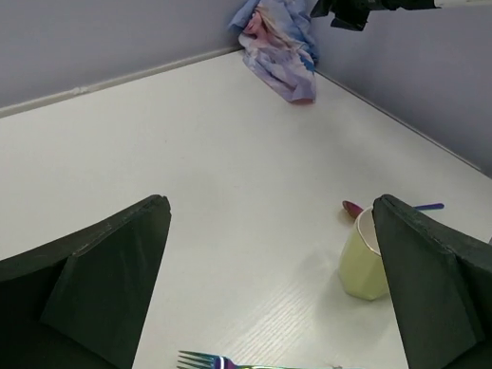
Left or right: which way must the jaws travel to line up with the fork? Answer in JSON.
Answer:
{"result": "left"}
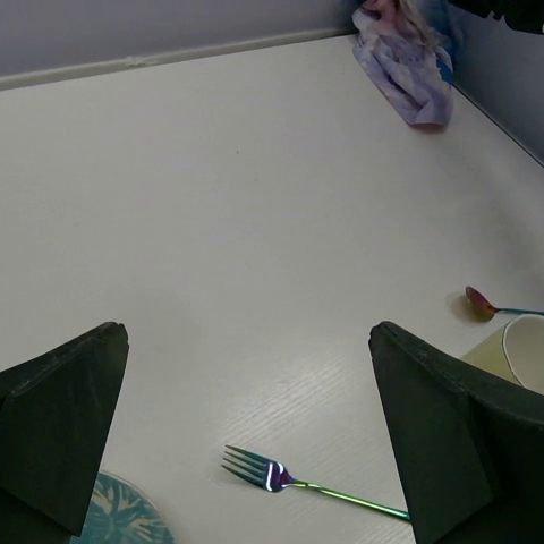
Left or right: which way must the jaws travel to line up with the plate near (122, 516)? Answer in JSON.
Answer:
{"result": "left"}
